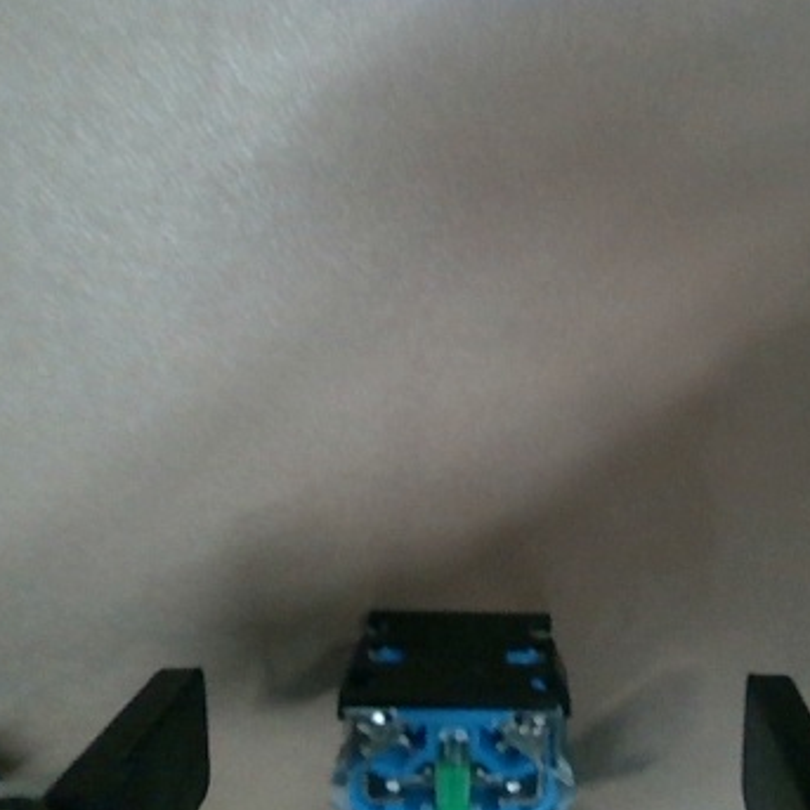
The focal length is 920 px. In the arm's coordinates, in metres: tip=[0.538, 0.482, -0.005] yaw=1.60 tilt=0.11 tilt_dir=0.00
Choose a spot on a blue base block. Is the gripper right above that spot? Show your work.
Blue base block: pixel (456, 768)
Where the gripper would land: (484, 692)
Offset right in the image: about -0.003 m
Offset up in the image: about 0.004 m
Image right, in the arm's axes = (cos(yaw), sin(yaw)) = (cos(1.60), sin(1.60)) = (-0.029, 1.000)
Image up, in the arm's axes = (-sin(yaw), cos(yaw)) = (-1.000, -0.029)
Move = offset right * image right + offset up * image up = -0.003 * (-0.029, 1.000) + 0.004 * (-1.000, -0.029) = (-0.004, -0.003) m
Goal = tip + move = (0.538, 0.482) + (-0.004, -0.003) = (0.534, 0.479) m
Distance to move = sqrt((-0.004)^2 + (-0.003)^2) = 0.005 m
Lined up (within 0.02 m)? 0.005 < 0.02, so yes
